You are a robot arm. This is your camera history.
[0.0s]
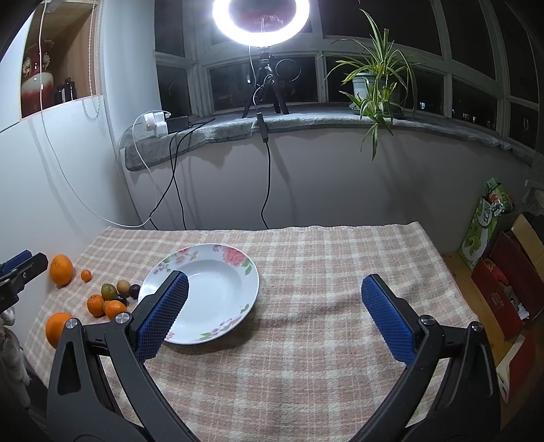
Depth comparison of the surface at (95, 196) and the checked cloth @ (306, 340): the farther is the surface at (95, 196).
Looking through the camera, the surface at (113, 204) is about 20.4 inches away.
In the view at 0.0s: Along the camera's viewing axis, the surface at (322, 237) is 14.6 inches out.
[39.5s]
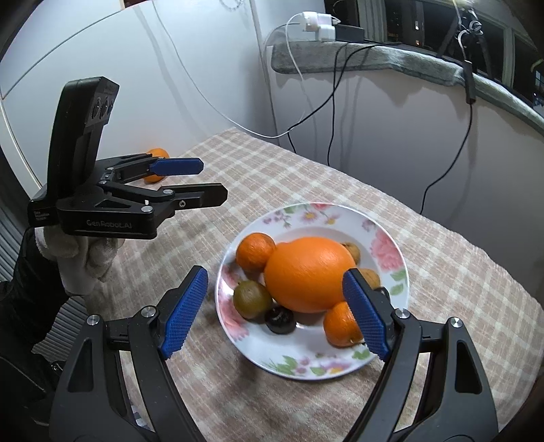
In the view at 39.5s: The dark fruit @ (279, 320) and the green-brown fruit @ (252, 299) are 1.2 inches apart.
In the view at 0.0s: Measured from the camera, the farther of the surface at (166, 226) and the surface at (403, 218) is the surface at (166, 226).
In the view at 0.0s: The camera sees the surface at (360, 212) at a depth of 21.2 inches.
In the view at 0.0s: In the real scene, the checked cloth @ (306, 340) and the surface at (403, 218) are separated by 19.3 inches, point to point.
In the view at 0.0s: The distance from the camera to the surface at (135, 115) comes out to 22.3 inches.
